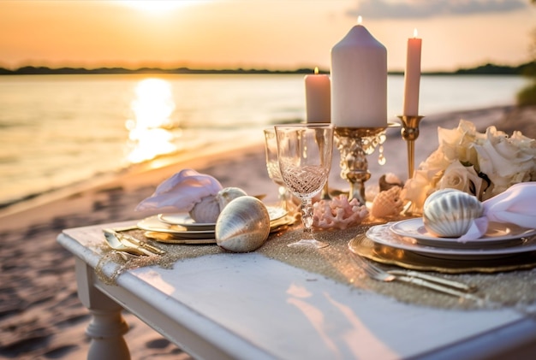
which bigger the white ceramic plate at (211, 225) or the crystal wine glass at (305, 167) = The white ceramic plate
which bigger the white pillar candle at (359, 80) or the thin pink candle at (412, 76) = The white pillar candle
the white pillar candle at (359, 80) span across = 0.09 m
